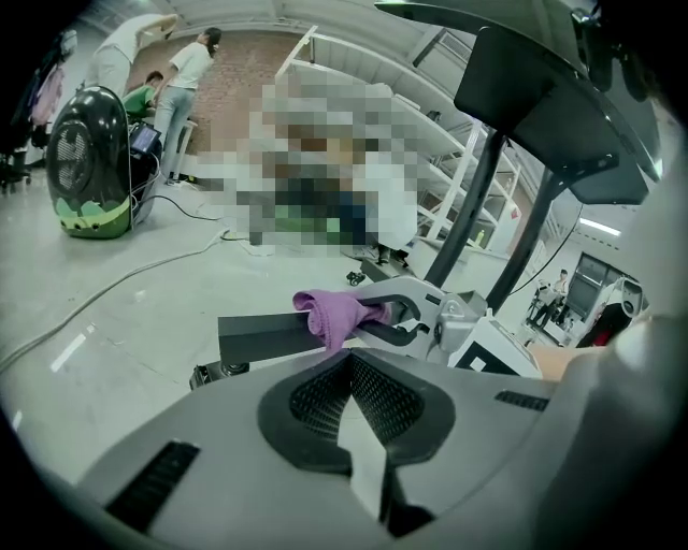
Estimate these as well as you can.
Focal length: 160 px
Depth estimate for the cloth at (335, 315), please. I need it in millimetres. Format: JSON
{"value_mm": 149}
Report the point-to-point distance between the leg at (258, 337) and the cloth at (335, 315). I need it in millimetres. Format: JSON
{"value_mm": 77}
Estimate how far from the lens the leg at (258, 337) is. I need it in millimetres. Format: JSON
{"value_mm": 136}
